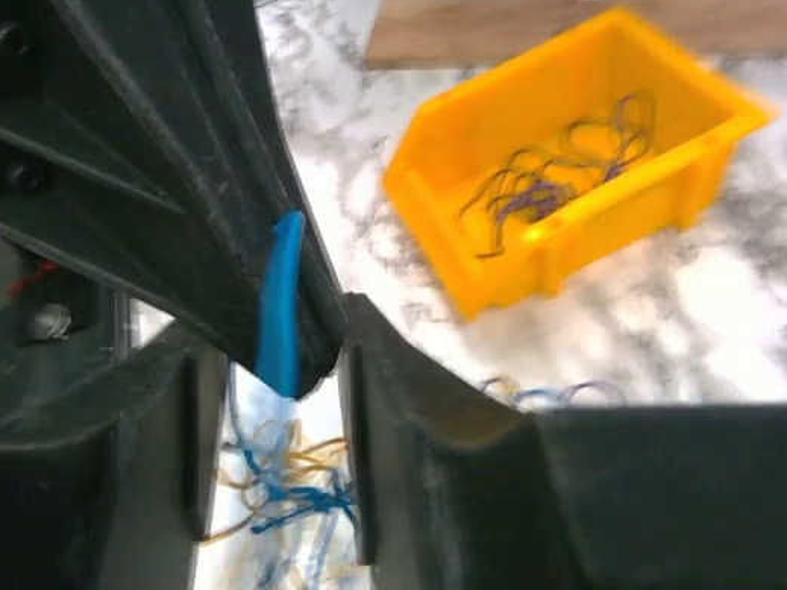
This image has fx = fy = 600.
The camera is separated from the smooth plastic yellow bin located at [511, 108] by 15 inches.
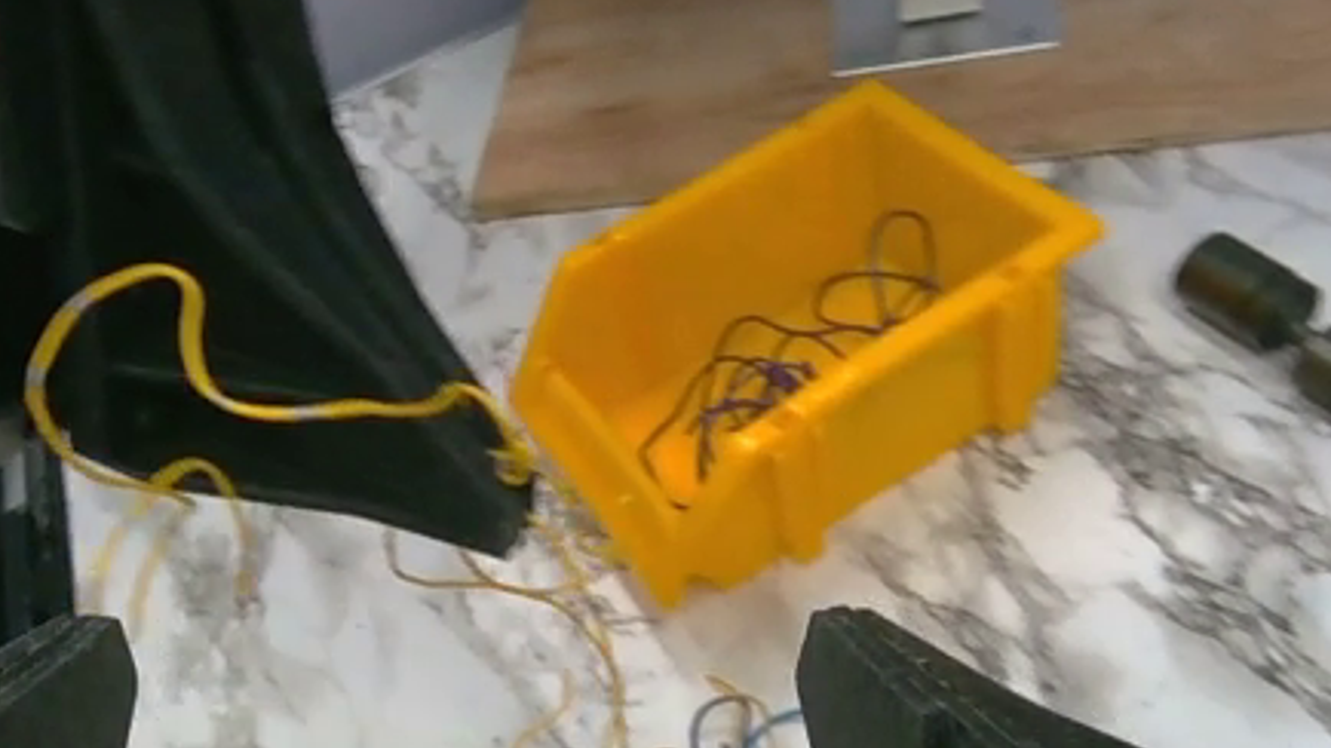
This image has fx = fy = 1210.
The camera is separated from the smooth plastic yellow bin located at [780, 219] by 18 inches.
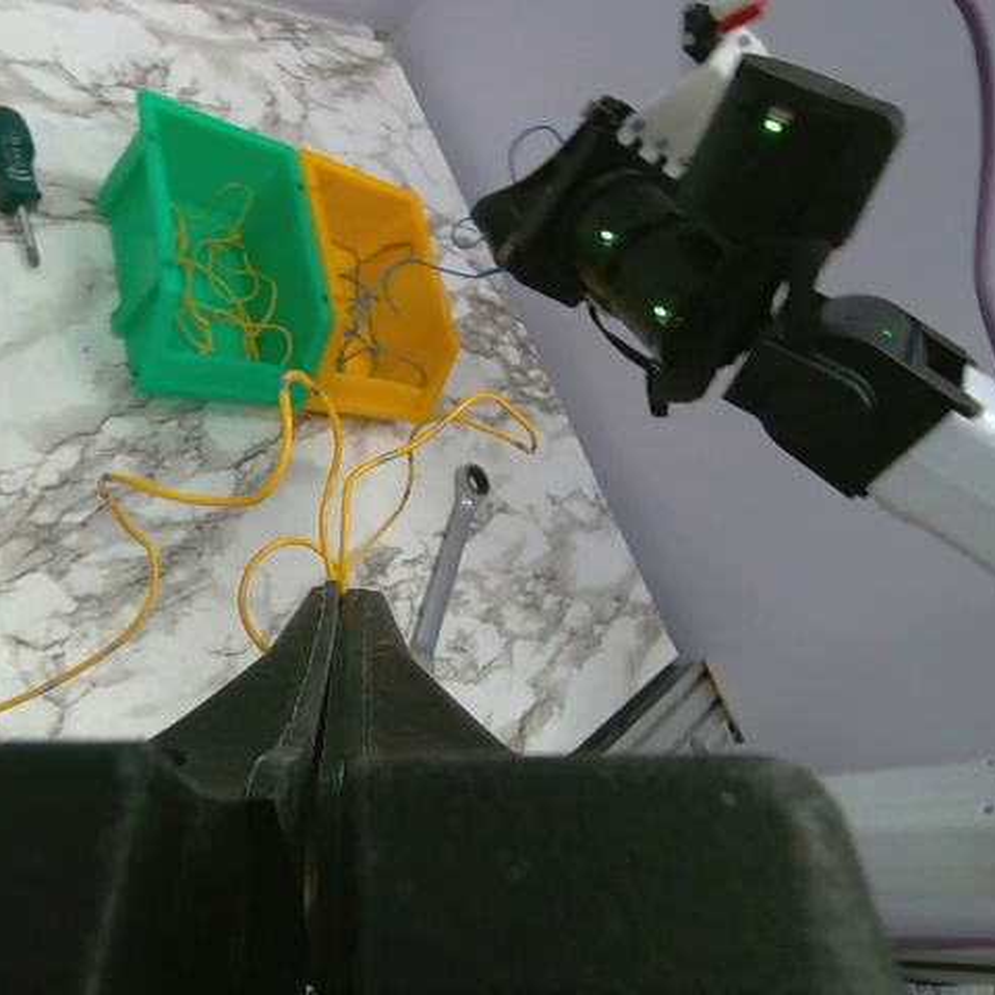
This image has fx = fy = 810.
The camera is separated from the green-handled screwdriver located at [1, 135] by 19 inches.
